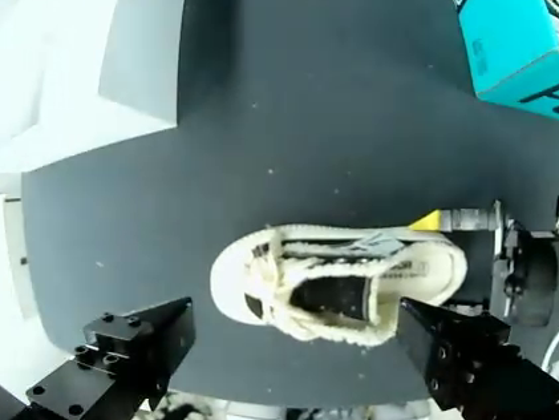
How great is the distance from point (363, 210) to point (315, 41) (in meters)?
0.20

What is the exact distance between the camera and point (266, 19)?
0.29 metres

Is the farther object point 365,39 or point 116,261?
point 116,261

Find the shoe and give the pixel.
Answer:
(332,278)

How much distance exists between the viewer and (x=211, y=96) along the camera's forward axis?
307mm

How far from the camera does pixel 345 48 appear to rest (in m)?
0.28

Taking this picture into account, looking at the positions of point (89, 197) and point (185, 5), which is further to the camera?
point (89, 197)

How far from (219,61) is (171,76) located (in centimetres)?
6.2

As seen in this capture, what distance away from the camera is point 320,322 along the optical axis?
0.22 metres

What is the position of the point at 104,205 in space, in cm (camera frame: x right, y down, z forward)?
(-24.9, -0.6, 34.2)

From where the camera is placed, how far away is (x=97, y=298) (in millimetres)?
360

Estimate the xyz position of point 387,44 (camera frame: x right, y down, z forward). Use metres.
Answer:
(0.123, -0.195, 0.271)

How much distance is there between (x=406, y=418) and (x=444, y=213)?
96.7cm

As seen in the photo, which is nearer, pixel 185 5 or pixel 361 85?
pixel 361 85

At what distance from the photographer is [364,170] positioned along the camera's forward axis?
0.943ft

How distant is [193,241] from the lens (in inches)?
12.73

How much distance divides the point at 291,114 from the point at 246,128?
52 millimetres

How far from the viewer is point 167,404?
1.21 metres
